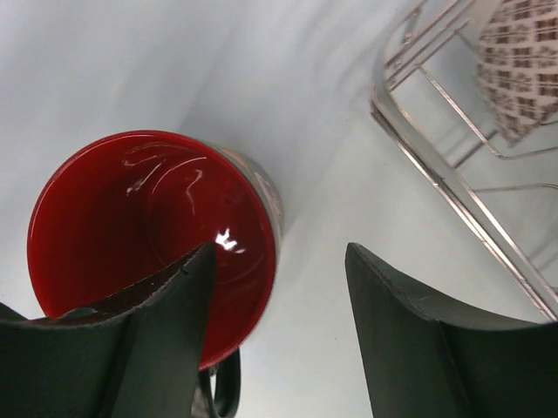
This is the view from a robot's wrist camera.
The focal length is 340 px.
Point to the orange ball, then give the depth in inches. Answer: Orange ball not visible
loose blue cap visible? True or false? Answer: False
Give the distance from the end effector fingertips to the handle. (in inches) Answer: ~3.4 in
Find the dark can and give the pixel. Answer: Not found
